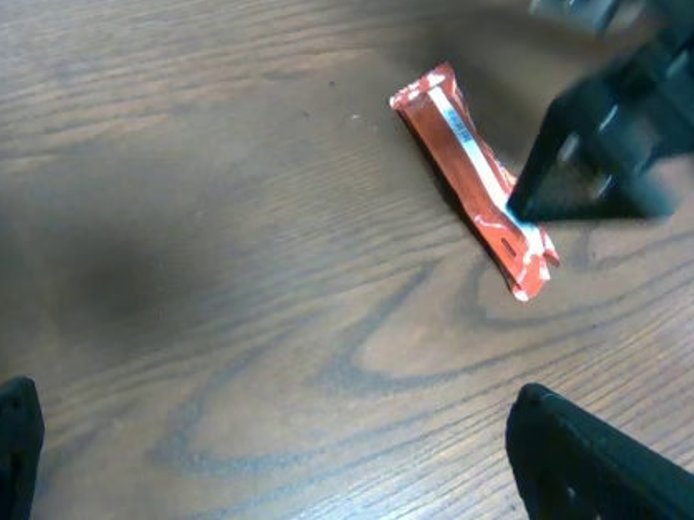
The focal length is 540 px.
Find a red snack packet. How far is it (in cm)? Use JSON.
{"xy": [427, 103], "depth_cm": 39.5}
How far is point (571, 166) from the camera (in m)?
0.246
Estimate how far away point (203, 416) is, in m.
0.315
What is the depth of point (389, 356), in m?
0.343
